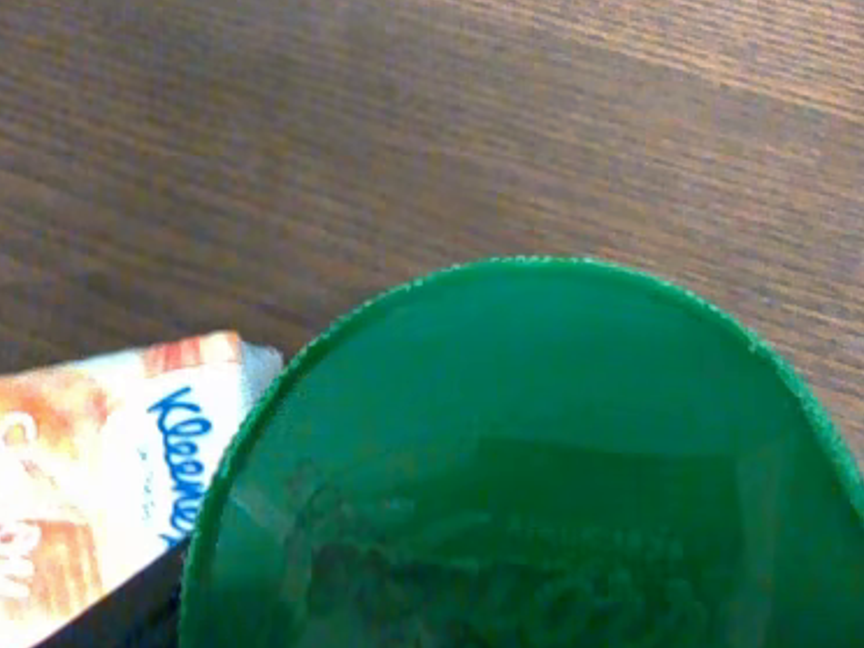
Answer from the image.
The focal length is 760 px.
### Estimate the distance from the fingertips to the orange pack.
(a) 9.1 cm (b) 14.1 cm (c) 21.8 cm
(a)

